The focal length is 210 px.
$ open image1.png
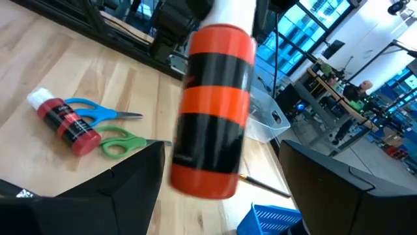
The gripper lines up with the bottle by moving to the left.
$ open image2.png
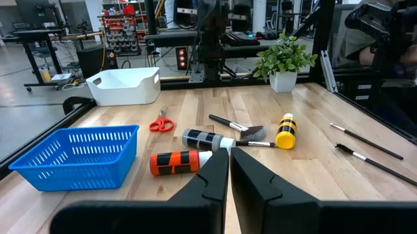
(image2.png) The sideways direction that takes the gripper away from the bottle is left.
